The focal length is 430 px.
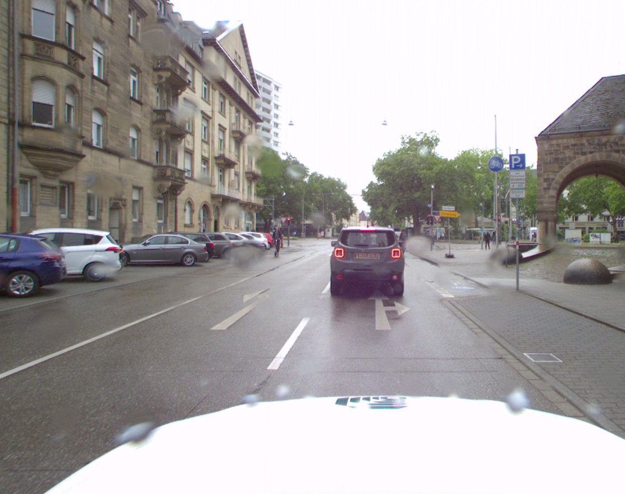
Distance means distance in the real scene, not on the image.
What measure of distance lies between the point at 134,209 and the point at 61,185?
6.78m

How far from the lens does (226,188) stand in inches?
1768

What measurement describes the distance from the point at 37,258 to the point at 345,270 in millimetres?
7219

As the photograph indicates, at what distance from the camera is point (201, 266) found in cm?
2126

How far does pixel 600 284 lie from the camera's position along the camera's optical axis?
11246 millimetres

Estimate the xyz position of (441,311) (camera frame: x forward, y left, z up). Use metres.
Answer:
(8.11, -2.51, -1.23)

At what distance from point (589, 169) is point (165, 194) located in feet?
94.1

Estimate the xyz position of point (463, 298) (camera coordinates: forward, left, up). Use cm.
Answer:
(969, -353, -117)

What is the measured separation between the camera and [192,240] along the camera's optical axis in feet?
67.9

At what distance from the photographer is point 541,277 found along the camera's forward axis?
45.1ft

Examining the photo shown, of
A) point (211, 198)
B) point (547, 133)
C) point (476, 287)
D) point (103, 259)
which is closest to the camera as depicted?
point (476, 287)

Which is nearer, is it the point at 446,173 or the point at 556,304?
the point at 556,304

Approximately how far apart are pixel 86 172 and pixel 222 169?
21411mm

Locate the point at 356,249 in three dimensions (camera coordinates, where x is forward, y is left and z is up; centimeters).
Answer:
(995, -107, -5)

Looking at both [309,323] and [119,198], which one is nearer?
[309,323]

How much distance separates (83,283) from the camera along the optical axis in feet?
45.3

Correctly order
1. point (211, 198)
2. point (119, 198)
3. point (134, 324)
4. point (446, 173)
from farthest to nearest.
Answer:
point (446, 173), point (211, 198), point (119, 198), point (134, 324)

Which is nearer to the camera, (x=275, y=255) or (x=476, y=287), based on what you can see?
(x=476, y=287)

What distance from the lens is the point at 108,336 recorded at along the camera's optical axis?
22.8 ft

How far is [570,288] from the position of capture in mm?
10692

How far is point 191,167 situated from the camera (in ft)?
120

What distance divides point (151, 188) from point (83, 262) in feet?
55.6

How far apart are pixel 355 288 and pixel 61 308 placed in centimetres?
630
